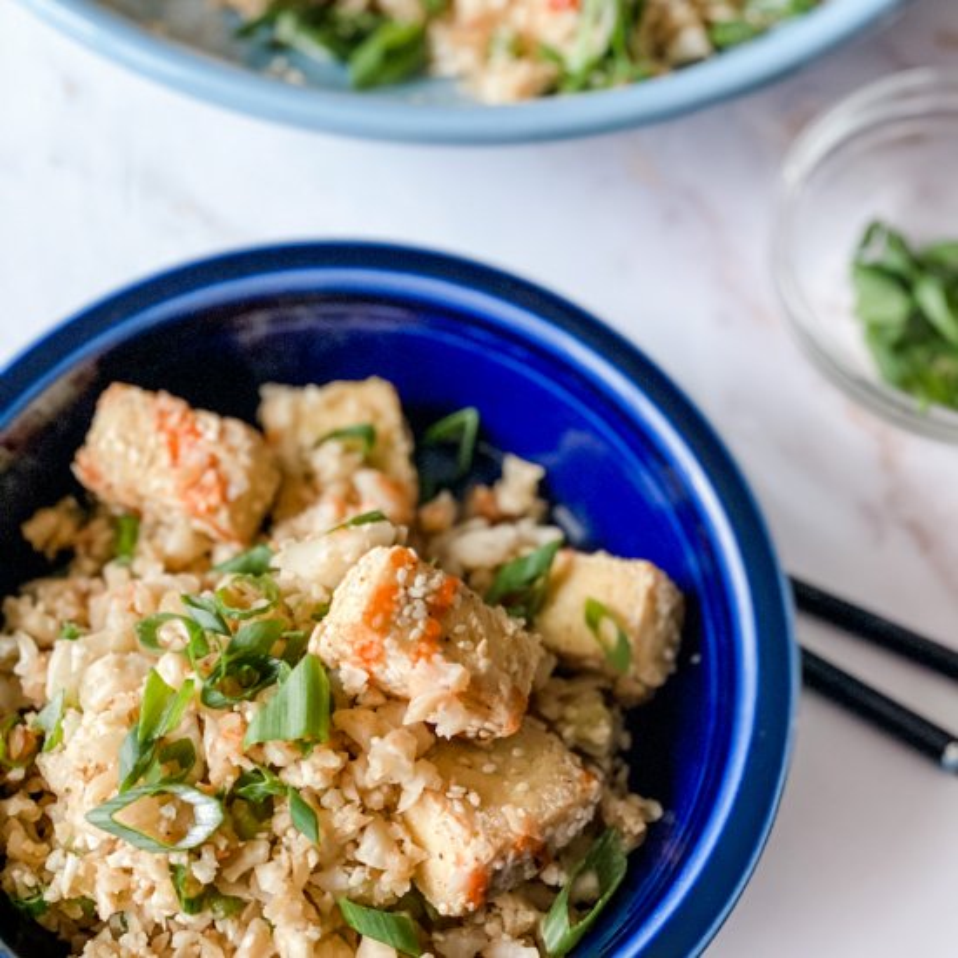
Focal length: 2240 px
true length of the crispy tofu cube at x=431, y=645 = 3.9 centimetres
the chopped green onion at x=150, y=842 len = 2.3 centimetres
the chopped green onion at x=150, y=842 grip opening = 1.2 centimetres
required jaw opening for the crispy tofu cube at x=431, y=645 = 2.3 centimetres
